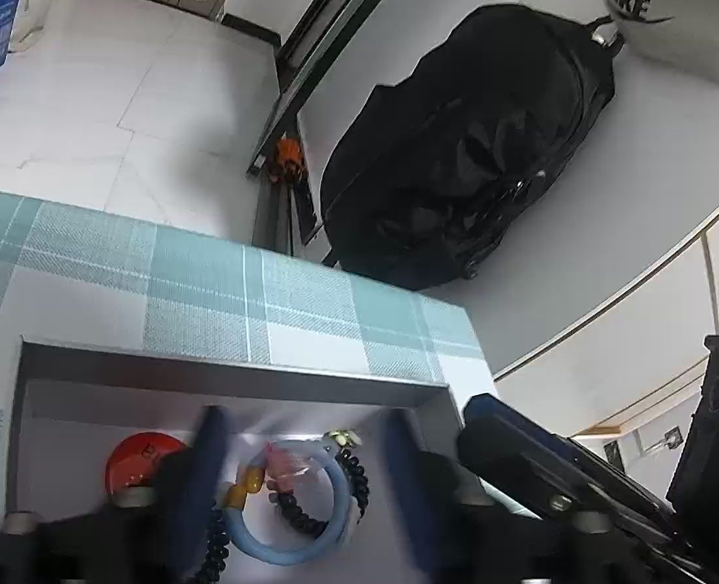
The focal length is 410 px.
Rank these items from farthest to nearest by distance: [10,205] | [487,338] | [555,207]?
[487,338] → [555,207] → [10,205]

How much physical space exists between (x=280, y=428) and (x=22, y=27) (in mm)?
1400

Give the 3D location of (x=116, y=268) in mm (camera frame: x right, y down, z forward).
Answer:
(-124, -14, 183)

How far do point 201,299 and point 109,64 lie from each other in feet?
4.24

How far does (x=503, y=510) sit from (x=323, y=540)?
10.8cm

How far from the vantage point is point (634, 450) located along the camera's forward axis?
1412 millimetres

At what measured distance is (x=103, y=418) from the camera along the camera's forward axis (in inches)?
5.07

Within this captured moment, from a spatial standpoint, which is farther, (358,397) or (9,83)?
(9,83)

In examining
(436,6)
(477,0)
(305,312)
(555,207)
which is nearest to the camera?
(305,312)

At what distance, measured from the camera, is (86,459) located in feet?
0.40

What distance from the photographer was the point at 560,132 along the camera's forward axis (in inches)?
14.36

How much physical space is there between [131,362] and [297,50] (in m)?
2.02

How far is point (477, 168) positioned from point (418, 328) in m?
0.21

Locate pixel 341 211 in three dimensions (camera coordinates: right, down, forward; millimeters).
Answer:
(-23, -108, 538)

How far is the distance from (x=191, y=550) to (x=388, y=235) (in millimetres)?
454

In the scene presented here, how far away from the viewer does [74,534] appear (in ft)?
0.17

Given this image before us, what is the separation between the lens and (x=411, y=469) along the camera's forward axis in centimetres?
8.4

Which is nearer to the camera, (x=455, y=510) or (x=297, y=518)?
(x=455, y=510)

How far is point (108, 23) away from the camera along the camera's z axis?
1.15m

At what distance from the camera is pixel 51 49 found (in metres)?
0.86

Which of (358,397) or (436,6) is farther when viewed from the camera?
(436,6)

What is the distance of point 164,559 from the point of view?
52 mm

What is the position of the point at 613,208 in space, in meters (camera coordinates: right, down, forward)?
(0.296, -0.100, 0.395)
